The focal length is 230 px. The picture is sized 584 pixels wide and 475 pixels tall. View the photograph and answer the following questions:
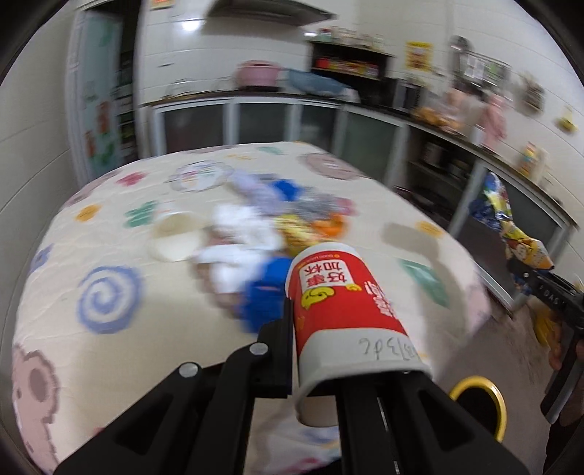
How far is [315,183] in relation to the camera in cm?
52.1

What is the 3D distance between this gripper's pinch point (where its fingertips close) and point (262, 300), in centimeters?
8.7

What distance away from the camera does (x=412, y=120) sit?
1049 mm

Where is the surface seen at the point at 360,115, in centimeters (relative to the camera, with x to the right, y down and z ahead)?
(50.1, -97.9, 138.4)

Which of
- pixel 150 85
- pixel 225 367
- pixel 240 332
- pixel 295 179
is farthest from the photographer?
pixel 150 85

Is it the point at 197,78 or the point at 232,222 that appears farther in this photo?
the point at 197,78

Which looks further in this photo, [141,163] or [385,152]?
[385,152]

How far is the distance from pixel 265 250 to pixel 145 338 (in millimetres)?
172

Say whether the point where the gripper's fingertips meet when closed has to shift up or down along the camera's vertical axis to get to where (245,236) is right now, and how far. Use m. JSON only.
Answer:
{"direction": "up", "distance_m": 0.051}

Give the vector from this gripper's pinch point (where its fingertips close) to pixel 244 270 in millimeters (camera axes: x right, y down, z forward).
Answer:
(-51, -12, 105)

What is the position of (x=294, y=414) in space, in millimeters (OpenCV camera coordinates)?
(2, 146, 160)

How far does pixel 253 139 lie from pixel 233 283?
1.428 m

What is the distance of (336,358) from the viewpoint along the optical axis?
6.2 centimetres

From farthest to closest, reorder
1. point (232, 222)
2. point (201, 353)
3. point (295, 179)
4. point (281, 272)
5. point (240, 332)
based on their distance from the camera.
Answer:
point (295, 179) → point (232, 222) → point (281, 272) → point (240, 332) → point (201, 353)

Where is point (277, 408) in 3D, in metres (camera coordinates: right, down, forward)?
(-0.013, 0.139, 0.160)

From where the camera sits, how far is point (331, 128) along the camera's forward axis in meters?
1.644

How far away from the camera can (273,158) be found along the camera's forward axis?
639 millimetres

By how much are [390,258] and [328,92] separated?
159.9cm

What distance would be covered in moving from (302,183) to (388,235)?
0.238 meters

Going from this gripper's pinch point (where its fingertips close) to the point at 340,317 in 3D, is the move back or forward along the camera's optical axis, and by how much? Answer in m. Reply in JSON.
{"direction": "back", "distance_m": 0.053}

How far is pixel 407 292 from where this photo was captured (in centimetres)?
27.6

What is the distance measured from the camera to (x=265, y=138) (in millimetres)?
1444

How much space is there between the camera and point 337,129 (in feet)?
5.358

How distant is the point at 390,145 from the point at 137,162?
1.408 metres

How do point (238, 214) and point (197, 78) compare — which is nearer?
point (238, 214)

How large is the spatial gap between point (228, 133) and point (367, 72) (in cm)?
153.6

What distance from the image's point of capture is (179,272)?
0.854 ft
